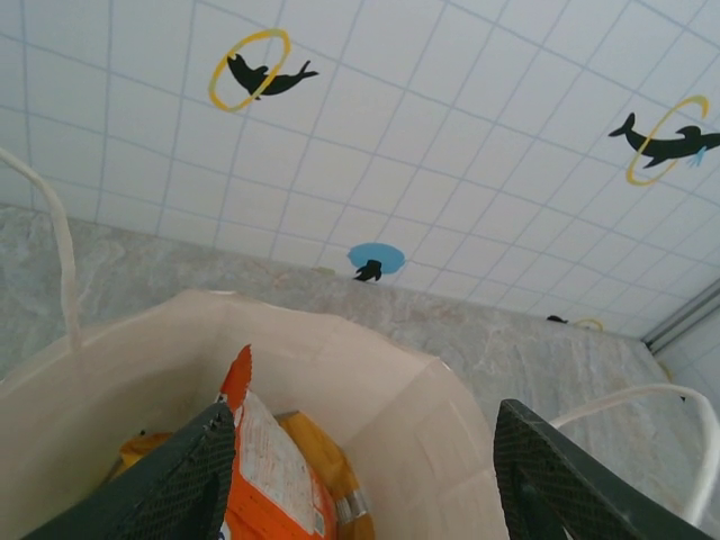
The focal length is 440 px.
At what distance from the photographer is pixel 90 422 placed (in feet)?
0.64

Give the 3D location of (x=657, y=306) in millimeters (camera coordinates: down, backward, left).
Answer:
(65, -831, -569)

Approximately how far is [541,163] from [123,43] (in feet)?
1.66

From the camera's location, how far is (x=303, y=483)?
23.7 centimetres

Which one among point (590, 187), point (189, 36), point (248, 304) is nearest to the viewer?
point (248, 304)

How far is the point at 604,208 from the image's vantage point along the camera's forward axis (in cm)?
64.7

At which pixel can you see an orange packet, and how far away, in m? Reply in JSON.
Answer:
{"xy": [271, 461], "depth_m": 0.216}

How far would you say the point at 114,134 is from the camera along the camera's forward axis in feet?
1.61

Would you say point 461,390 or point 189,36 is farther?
point 189,36

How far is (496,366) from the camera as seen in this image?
643 millimetres

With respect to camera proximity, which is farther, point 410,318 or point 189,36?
point 410,318

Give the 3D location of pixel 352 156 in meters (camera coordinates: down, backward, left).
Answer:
(-0.142, -0.545, 0.007)

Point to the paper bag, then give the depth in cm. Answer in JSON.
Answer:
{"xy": [371, 372], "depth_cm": 25.2}

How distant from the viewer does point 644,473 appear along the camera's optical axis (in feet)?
1.99

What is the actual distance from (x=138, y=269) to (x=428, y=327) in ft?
1.29

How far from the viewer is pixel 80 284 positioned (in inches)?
18.86

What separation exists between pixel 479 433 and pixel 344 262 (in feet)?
1.54

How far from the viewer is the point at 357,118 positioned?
51.2 cm

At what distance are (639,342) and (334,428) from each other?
0.79 meters
